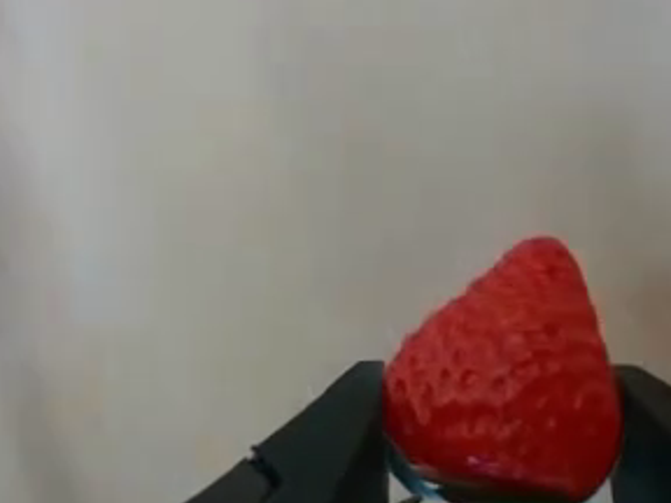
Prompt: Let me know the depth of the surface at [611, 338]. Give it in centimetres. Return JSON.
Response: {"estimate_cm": 13.7}

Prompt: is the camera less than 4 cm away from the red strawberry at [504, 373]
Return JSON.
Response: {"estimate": false}

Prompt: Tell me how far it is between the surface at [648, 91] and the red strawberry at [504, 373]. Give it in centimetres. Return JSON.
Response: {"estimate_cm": 7.3}

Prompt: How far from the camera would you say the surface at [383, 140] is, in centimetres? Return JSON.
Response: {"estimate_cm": 14.3}

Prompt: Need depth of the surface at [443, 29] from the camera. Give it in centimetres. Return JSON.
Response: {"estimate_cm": 13.9}

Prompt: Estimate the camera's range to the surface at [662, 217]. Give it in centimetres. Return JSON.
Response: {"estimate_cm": 13.2}

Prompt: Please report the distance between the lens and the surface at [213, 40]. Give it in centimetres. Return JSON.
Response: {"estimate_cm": 14.8}

